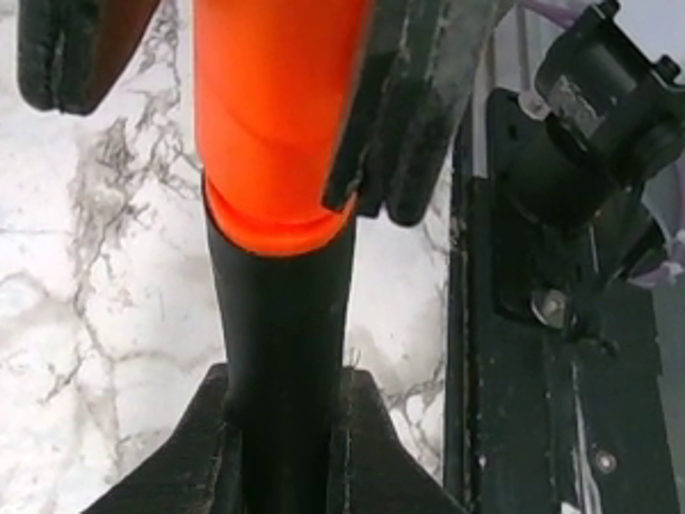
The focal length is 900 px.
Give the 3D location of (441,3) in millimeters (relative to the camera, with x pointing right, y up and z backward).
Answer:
(7, 17, -61)

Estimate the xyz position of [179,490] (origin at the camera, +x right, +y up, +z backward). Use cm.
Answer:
(-1.7, -2.4, -9.2)

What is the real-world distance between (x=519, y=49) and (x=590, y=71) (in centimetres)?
22.3

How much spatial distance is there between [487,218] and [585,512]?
0.626 feet

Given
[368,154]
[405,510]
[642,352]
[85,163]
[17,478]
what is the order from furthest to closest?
[642,352], [85,163], [17,478], [405,510], [368,154]

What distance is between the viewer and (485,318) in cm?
52.3

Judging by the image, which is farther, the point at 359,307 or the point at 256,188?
the point at 359,307

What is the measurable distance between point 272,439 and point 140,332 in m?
0.339

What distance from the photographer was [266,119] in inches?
3.20

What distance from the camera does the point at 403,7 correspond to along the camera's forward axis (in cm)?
6.1

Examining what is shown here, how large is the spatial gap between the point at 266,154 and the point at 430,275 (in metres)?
0.453

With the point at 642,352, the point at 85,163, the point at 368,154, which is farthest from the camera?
the point at 642,352

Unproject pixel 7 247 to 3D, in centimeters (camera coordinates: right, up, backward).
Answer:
(-16.5, 0.4, -44.1)

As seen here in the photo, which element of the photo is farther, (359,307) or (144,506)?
(359,307)

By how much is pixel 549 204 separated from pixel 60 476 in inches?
13.17

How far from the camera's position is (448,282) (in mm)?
534

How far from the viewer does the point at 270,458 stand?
0.110 m

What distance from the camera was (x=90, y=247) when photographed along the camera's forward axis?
1.503 feet

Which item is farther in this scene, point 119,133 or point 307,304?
point 119,133

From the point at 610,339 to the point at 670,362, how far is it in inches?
1.68

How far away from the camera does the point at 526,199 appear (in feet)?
1.879

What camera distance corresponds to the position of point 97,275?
0.451m

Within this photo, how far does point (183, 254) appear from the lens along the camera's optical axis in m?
0.477
